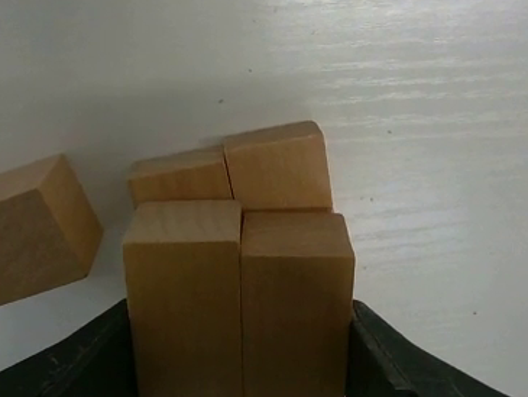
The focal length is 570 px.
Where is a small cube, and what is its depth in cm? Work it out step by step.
Location: (193, 174)
Opposite edges: (130, 186), (226, 172)
Size in the image = sqrt((226 - 130)^2 + (186 - 172)^2) = 97 px
Physical size: about 2.4 cm
Depth = focal length * physical size / size in the image = 570 * 2.4 / 97 = 14.1 cm
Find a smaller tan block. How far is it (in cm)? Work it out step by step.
Location: (279, 167)
Opposite edges: (231, 177), (327, 164)
Size in the image = sqrt((327 - 231)^2 + (177 - 164)^2) = 97 px
Physical size: about 2.4 cm
Depth = focal length * physical size / size in the image = 570 * 2.4 / 97 = 14.1 cm
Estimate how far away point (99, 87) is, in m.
0.139
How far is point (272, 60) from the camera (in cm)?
14.1
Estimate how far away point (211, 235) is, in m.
0.122
